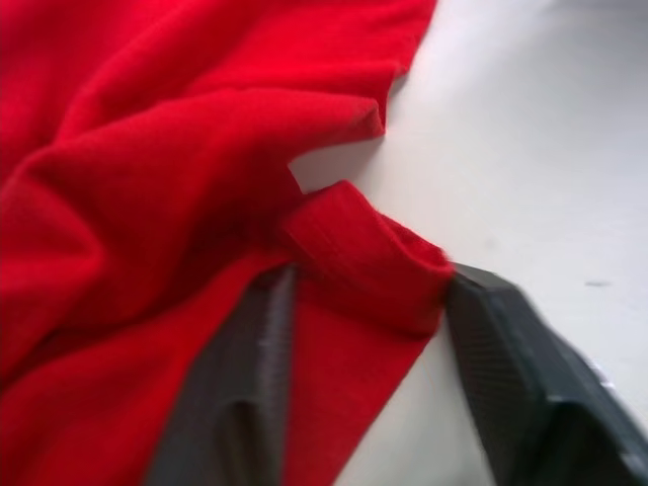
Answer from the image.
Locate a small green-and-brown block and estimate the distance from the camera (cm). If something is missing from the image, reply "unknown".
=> unknown
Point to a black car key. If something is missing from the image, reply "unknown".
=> unknown
